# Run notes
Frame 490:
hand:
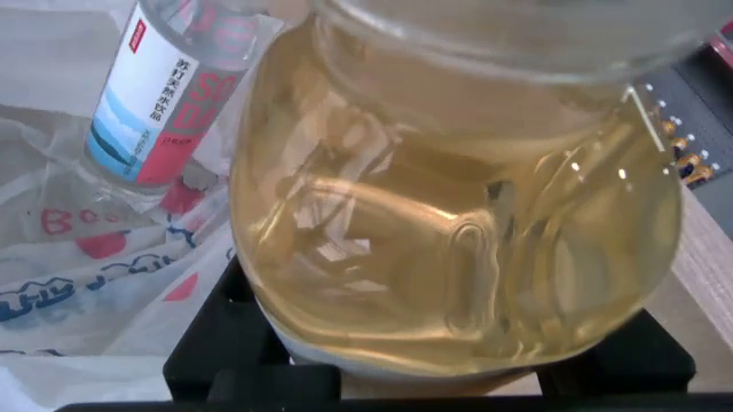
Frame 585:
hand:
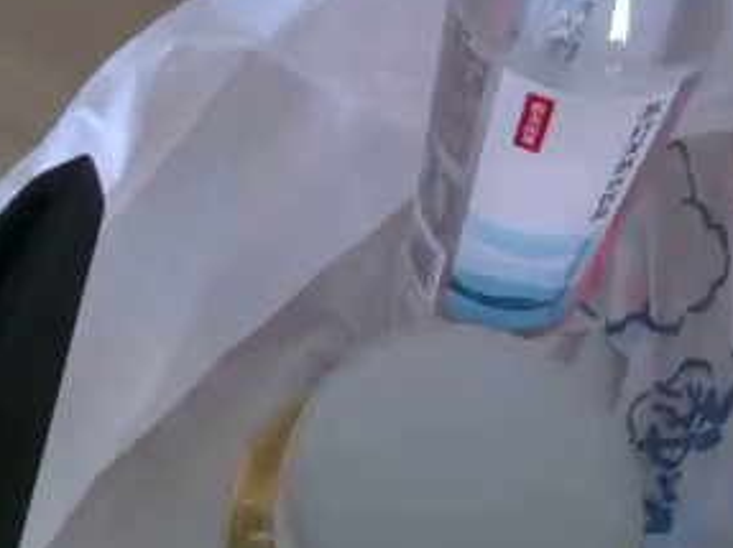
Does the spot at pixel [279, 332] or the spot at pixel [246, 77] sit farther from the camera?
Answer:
The spot at pixel [279, 332].
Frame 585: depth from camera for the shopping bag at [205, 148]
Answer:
24.0 cm.
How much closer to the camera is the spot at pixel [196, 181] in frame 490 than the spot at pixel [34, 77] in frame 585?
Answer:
6.7 cm.
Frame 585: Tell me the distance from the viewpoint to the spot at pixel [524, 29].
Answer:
15.1 cm.
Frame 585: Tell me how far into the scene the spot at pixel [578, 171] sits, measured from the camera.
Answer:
17.1 cm.
